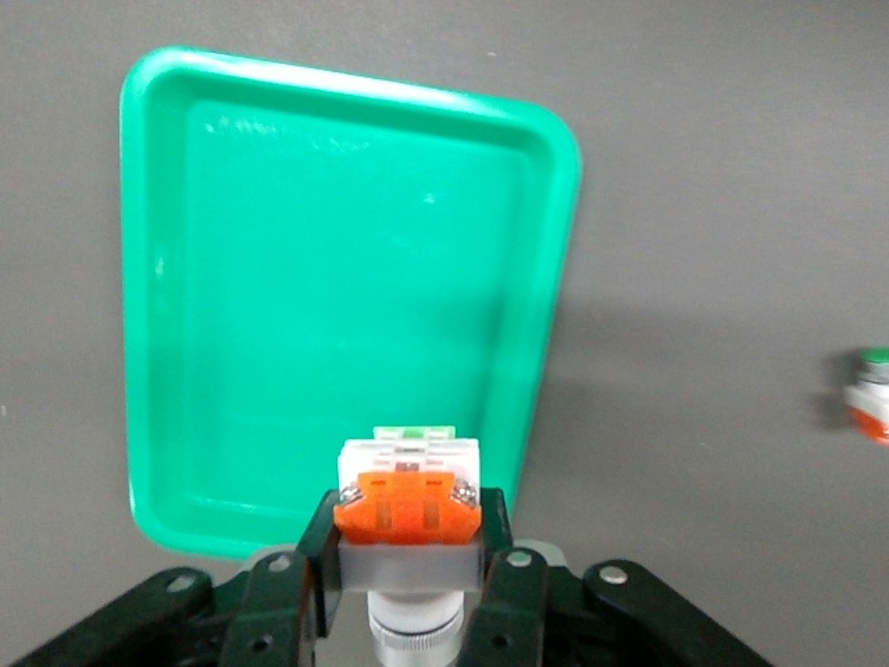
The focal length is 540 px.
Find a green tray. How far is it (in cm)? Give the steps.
Position in the image: (347, 242)
Endpoints: (124, 289), (544, 357)
Apparent size = √((544 − 124)² + (357 − 289)²) = 425 px
Actual size ≈ 26.3 cm
Depth = focal length × actual size / apparent size = 540 × 26.3 / 425 = 33.4 cm
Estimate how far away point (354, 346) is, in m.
0.367
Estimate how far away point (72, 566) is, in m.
0.421
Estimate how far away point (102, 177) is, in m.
0.336
